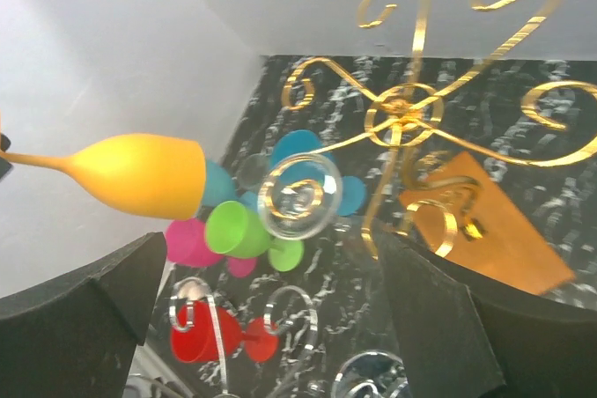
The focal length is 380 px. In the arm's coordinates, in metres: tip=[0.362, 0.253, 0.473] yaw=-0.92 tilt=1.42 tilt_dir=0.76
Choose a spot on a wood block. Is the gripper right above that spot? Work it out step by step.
Wood block: pixel (512, 256)
Going straight down, the gripper lands at: (484, 348)
Offset right in the picture ~ 0.062 m
Offset up in the picture ~ 0.100 m
Picture right, in the arm's axes = (cos(yaw), sin(yaw)) = (cos(-0.92), sin(-0.92)) = (0.606, -0.796)
Picture up, in the arm's axes = (-sin(yaw), cos(yaw)) = (0.796, 0.606)
Move = offset right * picture right + offset up * picture up = 0.062 * (0.606, -0.796) + 0.100 * (0.796, 0.606) = (0.117, 0.011) m
Target = tip + move = (0.362, 0.253) + (0.117, 0.011) = (0.479, 0.264) m
Length of the move = sqrt(0.117**2 + 0.011**2) = 0.118 m
Lined up (within 0.02 m)? 0.118 >= 0.02, so no
